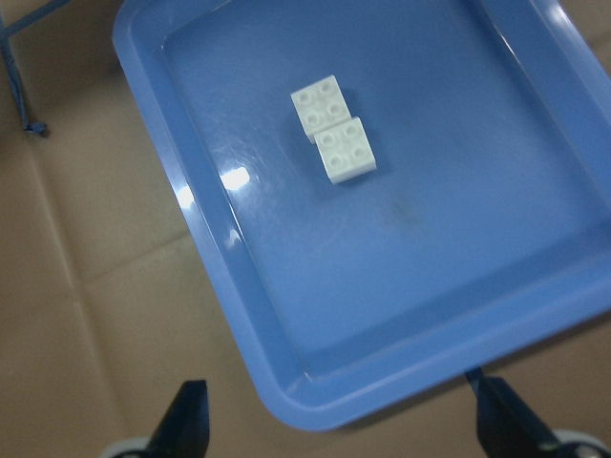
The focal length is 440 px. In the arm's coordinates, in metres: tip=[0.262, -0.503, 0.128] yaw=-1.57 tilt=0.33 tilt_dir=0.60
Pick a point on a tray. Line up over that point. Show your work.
Tray: pixel (380, 283)
Going straight down, the gripper lands at: (365, 354)
Gap right in the image ≈ 0.012 m
Gap up in the image ≈ 0.045 m
Image right, in the arm's axes = (cos(yaw), sin(yaw)) = (cos(-1.57), sin(-1.57)) = (0.001, -1.000)
Image up, in the arm's axes = (-sin(yaw), cos(yaw)) = (1.000, 0.001)
Move = gap right * image right + gap up * image up = 0.012 * (0.001, -1.000) + 0.045 * (1.000, 0.001) = (0.045, -0.012) m
Goal = tip + move = (0.262, -0.503) + (0.045, -0.012) = (0.307, -0.515) m
Length of the move = sqrt(0.045^2 + (-0.012)^2) = 0.047 m
Lined up to begin with (within 0.02 m)? 0.047 >= 0.02, so no
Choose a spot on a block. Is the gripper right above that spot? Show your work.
Block: pixel (321, 107)
Going straight down, the gripper lands at: (365, 354)
Gap right in the image ≈ -0.021 m
Gap up in the image ≈ 0.160 m
Image right, in the arm's axes = (cos(yaw), sin(yaw)) = (cos(-1.57), sin(-1.57)) = (0.001, -1.000)
Image up, in the arm's axes = (-sin(yaw), cos(yaw)) = (1.000, 0.001)
Move = gap right * image right + gap up * image up = -0.021 * (0.001, -1.000) + 0.160 * (1.000, 0.001) = (0.160, 0.021) m
Goal = tip + move = (0.262, -0.503) + (0.160, 0.021) = (0.422, -0.482) m
Length of the move = sqrt(0.160^2 + 0.021^2) = 0.161 m
Lined up (within 0.02 m)? 0.161 >= 0.02, so no
